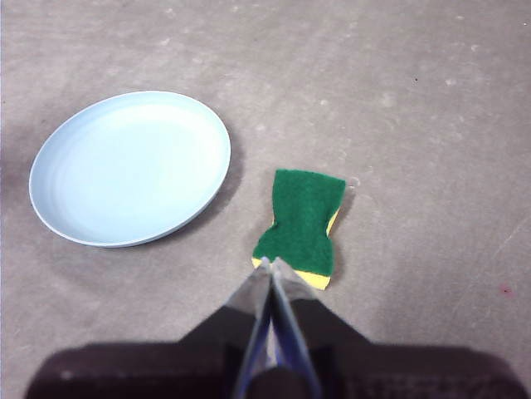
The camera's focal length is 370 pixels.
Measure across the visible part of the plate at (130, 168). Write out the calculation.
Real span ~ 19.6 cm
Opposite edges: (30, 199), (229, 140)
Span in pixels = sqrt((229 - 30)**2 + (199 - 140)**2) = 208 px
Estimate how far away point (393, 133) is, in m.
0.425
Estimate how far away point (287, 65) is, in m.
0.500
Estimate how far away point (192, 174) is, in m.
0.391
